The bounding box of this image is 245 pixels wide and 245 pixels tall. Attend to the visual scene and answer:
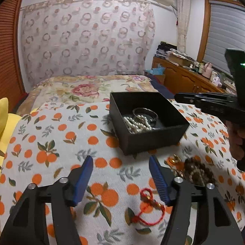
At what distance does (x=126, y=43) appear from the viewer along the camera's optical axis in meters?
1.67

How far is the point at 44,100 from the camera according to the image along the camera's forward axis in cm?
73.5

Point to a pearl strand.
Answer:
(138, 123)

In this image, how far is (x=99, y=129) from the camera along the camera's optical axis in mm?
238

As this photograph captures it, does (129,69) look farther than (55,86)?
Yes

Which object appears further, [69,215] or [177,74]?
[177,74]

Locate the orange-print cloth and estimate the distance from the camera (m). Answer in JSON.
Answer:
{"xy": [61, 143], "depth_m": 0.198}

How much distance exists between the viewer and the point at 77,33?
132.2 centimetres

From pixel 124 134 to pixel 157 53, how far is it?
2.33 metres

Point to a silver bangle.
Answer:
(145, 111)

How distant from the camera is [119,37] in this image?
157.4cm

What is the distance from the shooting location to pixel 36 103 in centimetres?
67.1

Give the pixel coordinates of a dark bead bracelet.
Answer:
(199, 171)

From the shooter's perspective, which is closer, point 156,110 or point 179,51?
point 156,110

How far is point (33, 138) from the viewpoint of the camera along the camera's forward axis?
0.19 metres

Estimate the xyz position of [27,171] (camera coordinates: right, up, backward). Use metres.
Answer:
(-0.166, -0.083, -0.137)

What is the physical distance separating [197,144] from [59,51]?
205.3 centimetres

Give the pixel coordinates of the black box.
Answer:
(148, 122)

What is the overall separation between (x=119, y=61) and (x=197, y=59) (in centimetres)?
139.7

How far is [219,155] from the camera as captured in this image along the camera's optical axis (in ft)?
0.70

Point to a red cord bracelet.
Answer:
(148,207)

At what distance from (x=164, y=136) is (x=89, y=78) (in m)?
1.23

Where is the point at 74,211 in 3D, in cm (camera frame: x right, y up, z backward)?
(-6.5, -11.9, -11.3)
